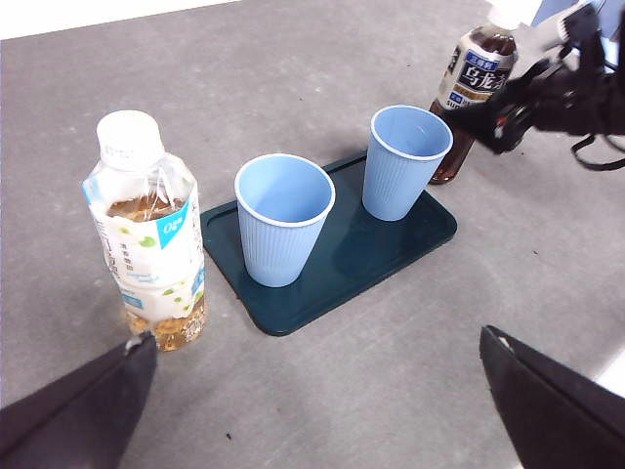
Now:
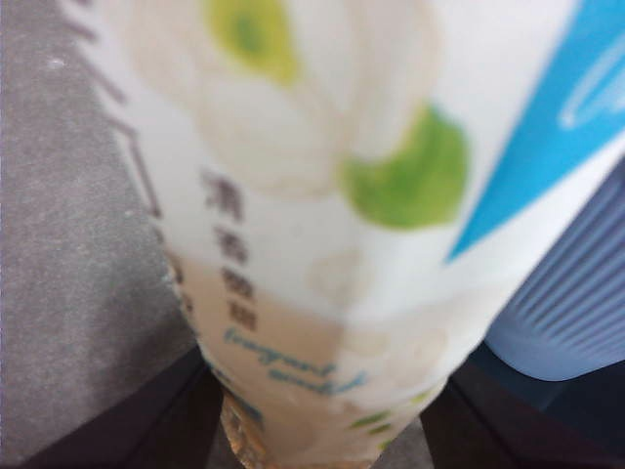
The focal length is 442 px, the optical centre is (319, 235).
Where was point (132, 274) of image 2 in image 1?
[77, 283]
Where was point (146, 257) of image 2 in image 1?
[82, 274]
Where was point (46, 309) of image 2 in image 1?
[39, 307]
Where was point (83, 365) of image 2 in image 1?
[66, 326]
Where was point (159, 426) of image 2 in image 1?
on the gripper
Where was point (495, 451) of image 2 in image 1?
on the gripper
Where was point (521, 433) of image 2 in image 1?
on the gripper
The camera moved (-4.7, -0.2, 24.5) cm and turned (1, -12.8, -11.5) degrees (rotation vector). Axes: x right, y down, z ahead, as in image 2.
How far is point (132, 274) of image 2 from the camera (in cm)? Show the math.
In image 1: (77, 283)
Lens distortion: small
With the camera's turn undone = (77, 283) rotated by (-1, 12.8, 11.5) degrees = (188, 251)
Shift in x = 188 - 132 = 56 px
Pixels from centre = 188 - 319 = -131 px
Depth = (focal length * move right - pixels from centre * move ahead) / shift = (442 * (-4.7) - (-131) * 24.5) / 56 = (-2077.4 - (-3209.5)) / 56 = 1132.1 / 56 = 20.2 cm
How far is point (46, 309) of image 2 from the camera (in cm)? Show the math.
In image 1: (39, 307)
Lens distortion: small
With the camera's turn undone = (39, 307) rotated by (-1, 12.8, 11.5) degrees = (153, 265)
Shift in x = 153 - 46 = 107 px
Pixels from centre = 153 - 319 = -166 px
Depth = (focal length * move right - pixels from centre * move ahead) / shift = (442 * (-4.7) - (-166) * 24.5) / 107 = (-2077.4 - (-4067)) / 107 = 1989.6 / 107 = 18.6 cm
